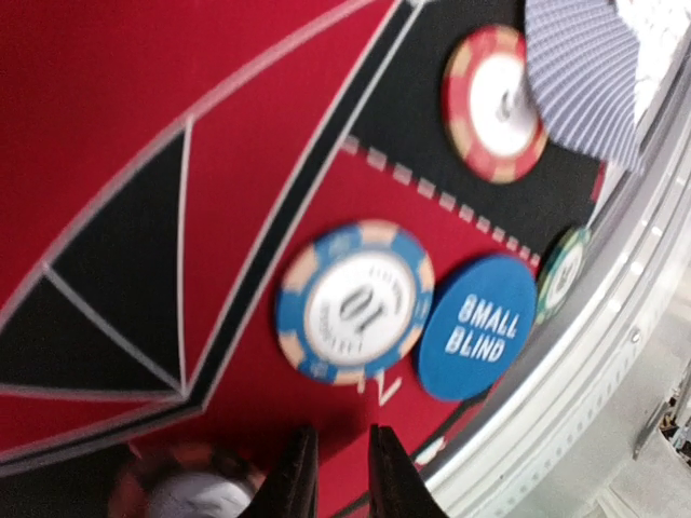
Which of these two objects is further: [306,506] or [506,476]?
[506,476]

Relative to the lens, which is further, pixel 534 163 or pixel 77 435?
pixel 534 163

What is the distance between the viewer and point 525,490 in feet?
0.614

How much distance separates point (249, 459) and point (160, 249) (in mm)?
62

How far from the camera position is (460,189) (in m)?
0.088

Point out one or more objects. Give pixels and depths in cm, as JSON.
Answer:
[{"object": "card", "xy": [583, 76], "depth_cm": 8.8}, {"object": "blue SMALL BLIND button", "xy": [477, 326], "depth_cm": 10.1}, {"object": "red chip", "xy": [495, 103], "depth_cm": 8.2}, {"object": "green chip", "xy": [561, 270], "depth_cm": 11.5}]

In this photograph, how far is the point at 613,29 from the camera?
0.308 feet

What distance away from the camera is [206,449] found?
0.260 ft

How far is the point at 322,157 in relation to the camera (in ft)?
0.235

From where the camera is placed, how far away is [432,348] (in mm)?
96

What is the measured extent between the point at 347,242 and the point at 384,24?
4.8 centimetres

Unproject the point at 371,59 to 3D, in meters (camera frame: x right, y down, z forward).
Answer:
(0.006, -0.040, 0.069)

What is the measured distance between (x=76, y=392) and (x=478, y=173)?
0.360ft

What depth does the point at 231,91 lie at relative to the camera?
6.1 centimetres

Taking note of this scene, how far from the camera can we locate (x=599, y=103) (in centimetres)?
9.4

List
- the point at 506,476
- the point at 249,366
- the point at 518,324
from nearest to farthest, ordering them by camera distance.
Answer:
the point at 249,366 < the point at 518,324 < the point at 506,476

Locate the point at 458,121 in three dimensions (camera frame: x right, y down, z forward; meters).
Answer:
(0.027, -0.031, 0.079)

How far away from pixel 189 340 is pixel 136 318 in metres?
0.012
